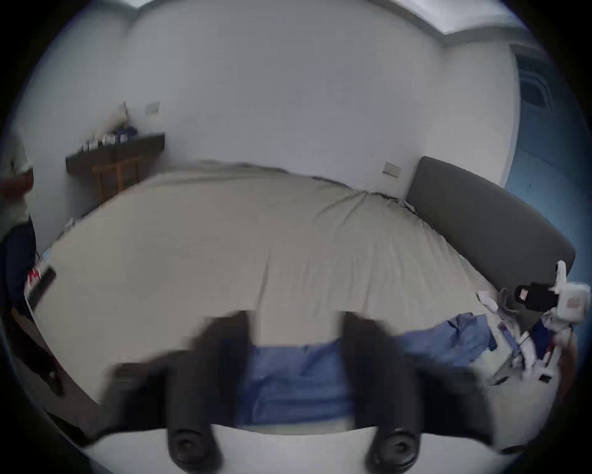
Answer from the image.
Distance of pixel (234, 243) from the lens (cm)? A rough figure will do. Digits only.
47

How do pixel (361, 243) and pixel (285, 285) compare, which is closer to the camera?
pixel (285, 285)

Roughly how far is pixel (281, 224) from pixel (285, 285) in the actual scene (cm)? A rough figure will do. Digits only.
28

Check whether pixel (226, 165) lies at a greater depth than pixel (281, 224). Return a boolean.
True

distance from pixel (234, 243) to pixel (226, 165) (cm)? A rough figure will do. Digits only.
97

